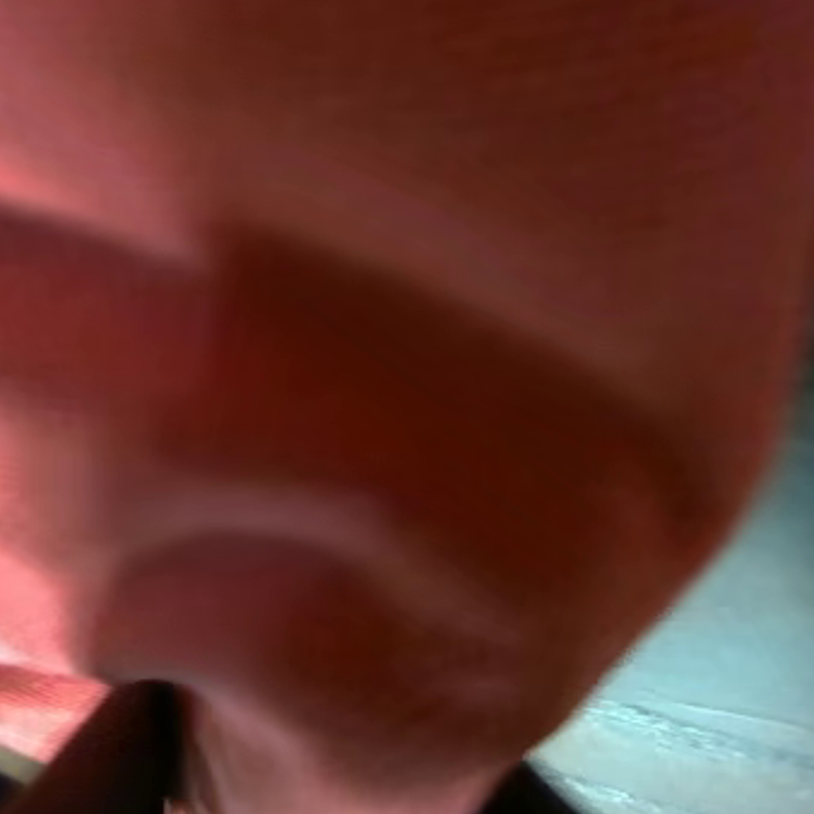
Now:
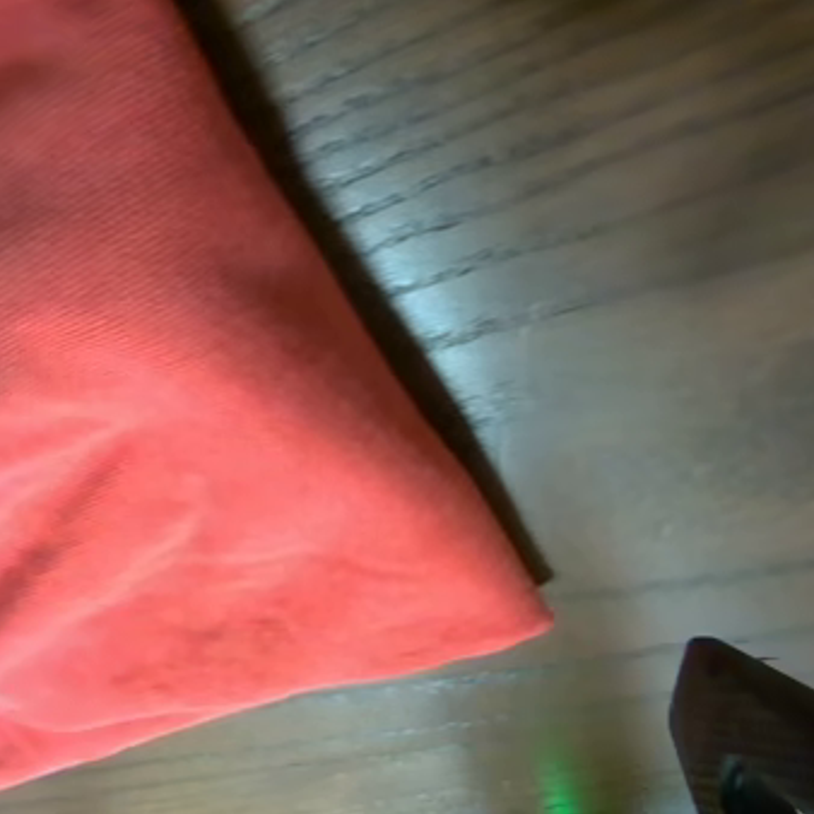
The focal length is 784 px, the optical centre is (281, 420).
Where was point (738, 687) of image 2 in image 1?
on the gripper
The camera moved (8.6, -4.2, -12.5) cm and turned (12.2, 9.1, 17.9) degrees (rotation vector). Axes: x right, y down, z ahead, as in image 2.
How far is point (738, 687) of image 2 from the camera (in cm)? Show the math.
Same point in image 1: it moves with the camera, so can't triangulate
Depth: about 8.2 cm
